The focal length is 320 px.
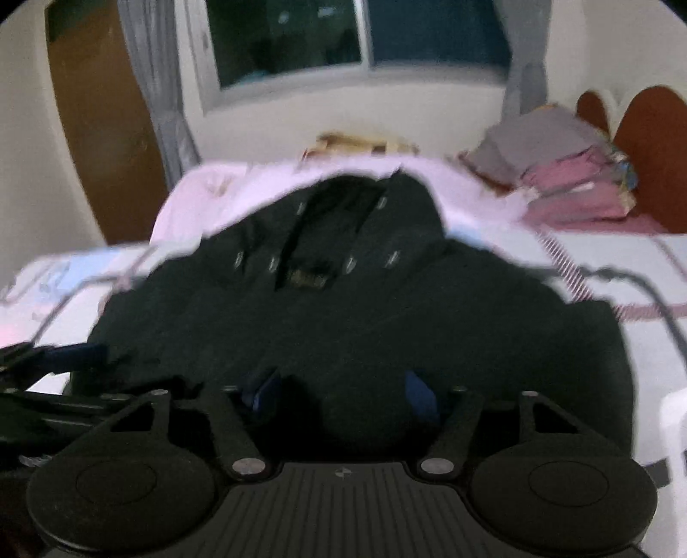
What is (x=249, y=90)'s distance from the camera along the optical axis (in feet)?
4.381

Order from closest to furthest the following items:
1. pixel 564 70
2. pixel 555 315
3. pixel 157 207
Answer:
1. pixel 555 315
2. pixel 564 70
3. pixel 157 207

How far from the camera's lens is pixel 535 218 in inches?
35.61

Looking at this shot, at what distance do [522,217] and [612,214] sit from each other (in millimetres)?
645

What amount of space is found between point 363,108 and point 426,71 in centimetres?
37.5

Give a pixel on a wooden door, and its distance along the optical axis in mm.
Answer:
(102, 120), 1294 mm

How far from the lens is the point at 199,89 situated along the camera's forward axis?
129.9 cm

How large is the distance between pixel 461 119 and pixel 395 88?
36.6cm

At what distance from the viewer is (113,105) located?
1.240 metres

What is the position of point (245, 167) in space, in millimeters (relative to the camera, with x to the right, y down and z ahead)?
(-314, -411, 905)

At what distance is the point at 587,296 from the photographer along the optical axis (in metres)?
0.267

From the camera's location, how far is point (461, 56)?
1164mm

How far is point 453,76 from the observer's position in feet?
4.039

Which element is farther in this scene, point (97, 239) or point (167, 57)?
point (97, 239)

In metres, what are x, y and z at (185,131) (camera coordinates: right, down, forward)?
(-0.854, -0.889, 1.381)

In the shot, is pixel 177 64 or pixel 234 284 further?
pixel 177 64

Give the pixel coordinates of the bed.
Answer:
(670,274)

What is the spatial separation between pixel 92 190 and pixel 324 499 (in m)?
2.478

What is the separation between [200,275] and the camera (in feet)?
0.951
